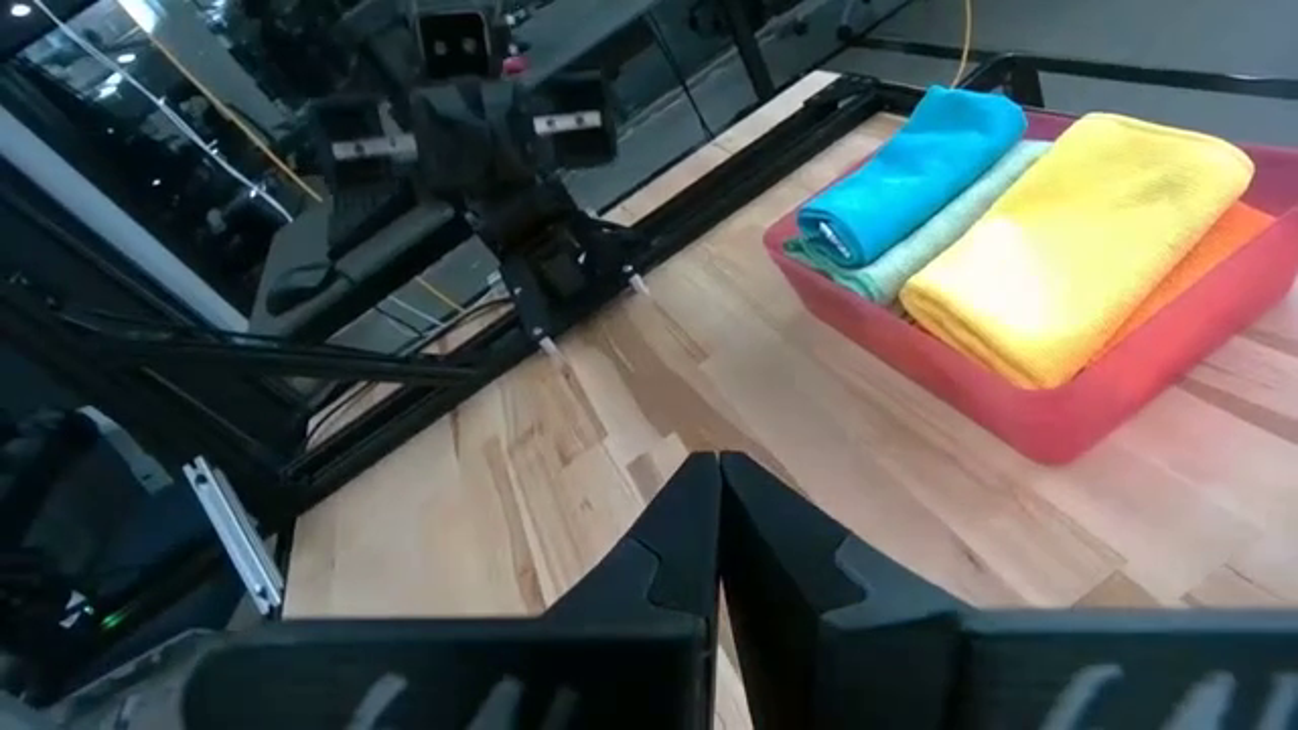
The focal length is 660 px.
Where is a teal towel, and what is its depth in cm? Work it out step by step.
Location: (915, 149)
Opposite edges: (824, 252), (1000, 93)
Apparent size = sqrt((1000 - 824)**2 + (252 - 93)**2) = 237 px
Real size ~ 15.7 cm
Distance from the camera = focal length * real size / apparent size = 660 * 15.7 / 237 = 43.7 cm
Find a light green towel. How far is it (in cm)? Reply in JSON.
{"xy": [950, 209], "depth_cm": 41.7}
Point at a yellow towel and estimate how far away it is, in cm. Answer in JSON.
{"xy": [1073, 224], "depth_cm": 35.3}
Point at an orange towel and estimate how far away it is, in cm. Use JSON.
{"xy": [1232, 240], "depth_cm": 32.7}
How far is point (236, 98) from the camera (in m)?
3.010
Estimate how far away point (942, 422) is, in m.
0.384
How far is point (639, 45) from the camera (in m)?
0.990
